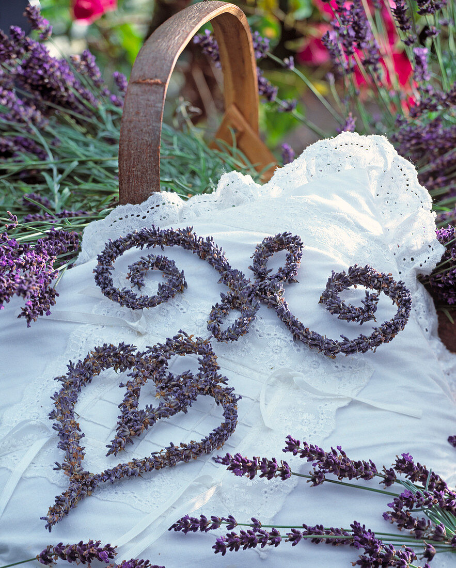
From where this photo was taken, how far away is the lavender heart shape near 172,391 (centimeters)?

I'd estimate 52.3 centimeters.

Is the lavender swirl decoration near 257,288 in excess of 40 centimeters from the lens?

Yes.

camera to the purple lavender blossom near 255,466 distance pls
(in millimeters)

481 millimeters from the camera.

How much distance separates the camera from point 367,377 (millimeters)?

Approximately 549 millimeters.

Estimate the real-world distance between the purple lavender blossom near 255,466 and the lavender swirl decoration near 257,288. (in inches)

Roughly 5.3 inches.

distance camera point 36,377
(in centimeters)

I'd estimate 54.8 centimeters.

